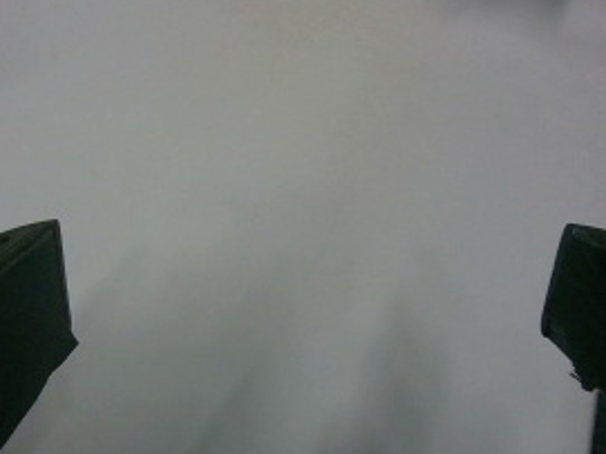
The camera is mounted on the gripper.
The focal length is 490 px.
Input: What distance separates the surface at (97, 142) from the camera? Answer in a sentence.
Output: The distance from the camera to the surface at (97, 142) comes out to 19.8 cm.
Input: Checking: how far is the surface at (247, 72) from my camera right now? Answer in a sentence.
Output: The distance from the camera to the surface at (247, 72) comes out to 23.7 cm.
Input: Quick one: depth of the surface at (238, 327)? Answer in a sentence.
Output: The z-distance from the camera to the surface at (238, 327) is 15.4 cm.
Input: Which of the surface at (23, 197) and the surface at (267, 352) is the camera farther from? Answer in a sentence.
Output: Of the surface at (23, 197) and the surface at (267, 352), the camera is farther from the surface at (23, 197).
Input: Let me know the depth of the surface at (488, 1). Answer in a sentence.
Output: The surface at (488, 1) sits 30.4 cm from the camera.
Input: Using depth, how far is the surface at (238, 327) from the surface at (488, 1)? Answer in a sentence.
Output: The distance from the surface at (238, 327) to the surface at (488, 1) is 26.3 cm.
